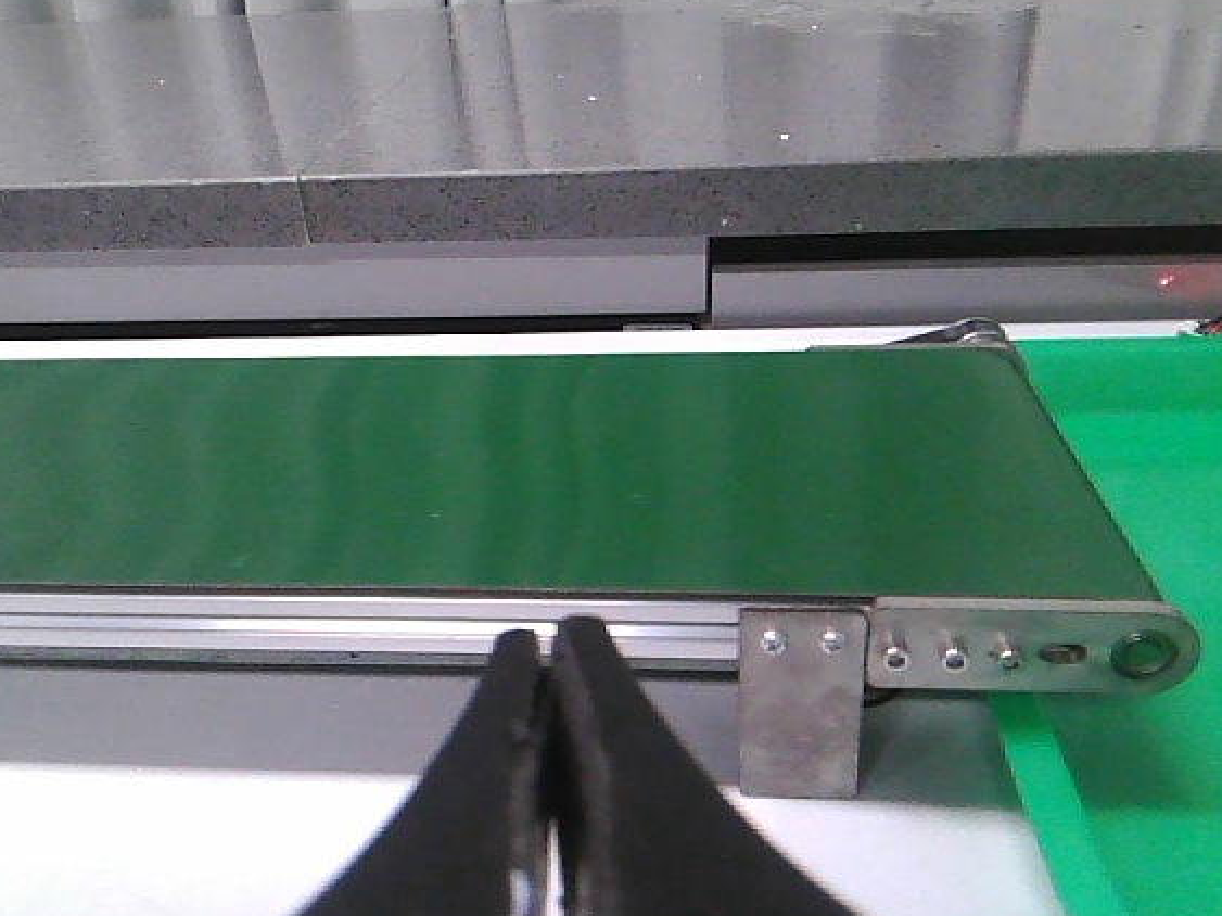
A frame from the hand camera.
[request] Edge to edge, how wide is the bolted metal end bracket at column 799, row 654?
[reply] Roughly 3.3 centimeters.
